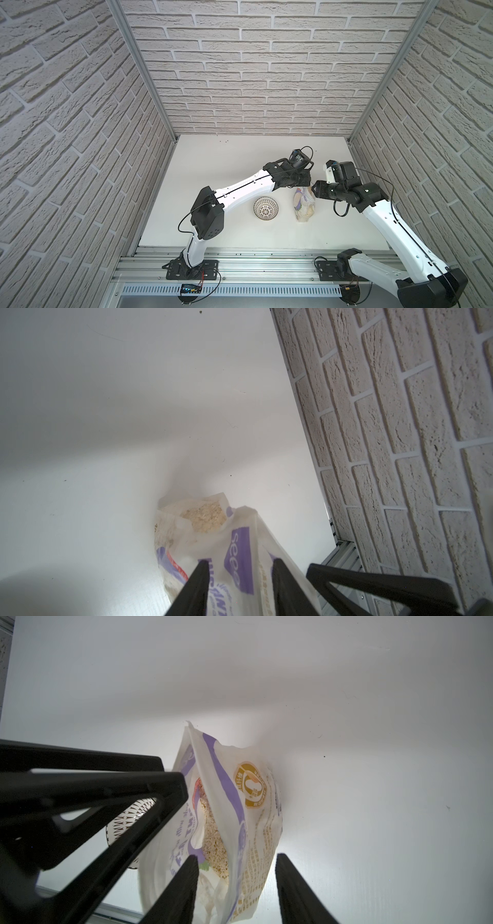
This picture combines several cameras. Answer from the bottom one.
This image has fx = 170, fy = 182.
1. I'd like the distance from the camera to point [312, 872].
25.6 centimeters
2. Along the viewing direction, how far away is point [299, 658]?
29.1 centimeters
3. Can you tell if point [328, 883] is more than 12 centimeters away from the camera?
yes
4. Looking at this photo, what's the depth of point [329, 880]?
24.9 centimeters
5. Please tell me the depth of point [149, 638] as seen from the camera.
38.2 centimeters
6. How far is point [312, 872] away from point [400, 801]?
15.2 centimeters
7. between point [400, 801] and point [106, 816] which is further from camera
point [400, 801]
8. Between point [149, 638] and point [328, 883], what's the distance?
55.2 centimeters
